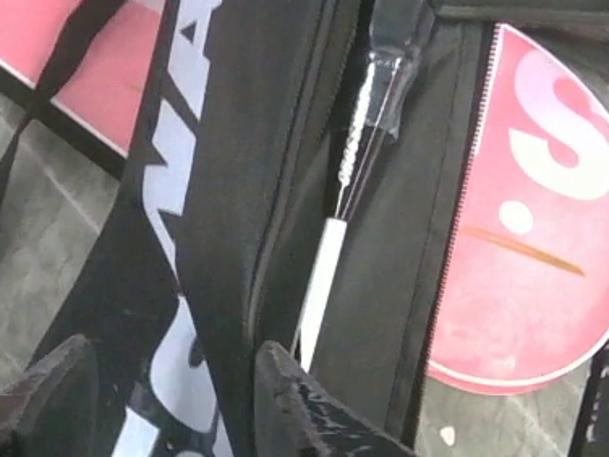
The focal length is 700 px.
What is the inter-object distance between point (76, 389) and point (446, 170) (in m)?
0.149

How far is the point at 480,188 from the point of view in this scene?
1.387ft

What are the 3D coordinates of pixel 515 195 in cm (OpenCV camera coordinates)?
(12.1, -1.9, 43.0)

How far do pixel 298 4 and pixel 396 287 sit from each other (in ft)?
0.288

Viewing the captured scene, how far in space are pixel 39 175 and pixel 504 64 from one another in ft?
0.961

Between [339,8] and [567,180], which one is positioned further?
[567,180]

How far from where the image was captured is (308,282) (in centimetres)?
19.8

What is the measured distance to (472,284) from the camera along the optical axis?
0.397m

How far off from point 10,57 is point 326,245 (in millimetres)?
239

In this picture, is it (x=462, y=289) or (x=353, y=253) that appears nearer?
(x=353, y=253)

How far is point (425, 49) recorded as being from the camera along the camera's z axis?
9.16 inches

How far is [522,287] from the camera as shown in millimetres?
409

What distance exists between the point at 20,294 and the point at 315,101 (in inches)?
8.24

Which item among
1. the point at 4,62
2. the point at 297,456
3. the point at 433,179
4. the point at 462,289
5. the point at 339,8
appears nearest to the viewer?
the point at 297,456

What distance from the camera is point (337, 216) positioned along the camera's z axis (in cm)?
20.2

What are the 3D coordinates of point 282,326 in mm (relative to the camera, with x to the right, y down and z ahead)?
(-7, 27, 193)

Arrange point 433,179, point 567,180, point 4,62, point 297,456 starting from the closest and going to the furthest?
point 297,456 < point 433,179 < point 4,62 < point 567,180

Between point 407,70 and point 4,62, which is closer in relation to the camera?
point 407,70

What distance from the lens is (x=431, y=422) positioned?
15.40 inches

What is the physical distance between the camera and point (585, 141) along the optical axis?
464 mm

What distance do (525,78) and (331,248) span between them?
0.310 m

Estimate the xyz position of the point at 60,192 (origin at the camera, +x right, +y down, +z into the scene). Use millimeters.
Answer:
(-129, -19, 357)

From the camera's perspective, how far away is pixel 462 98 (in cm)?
23.6
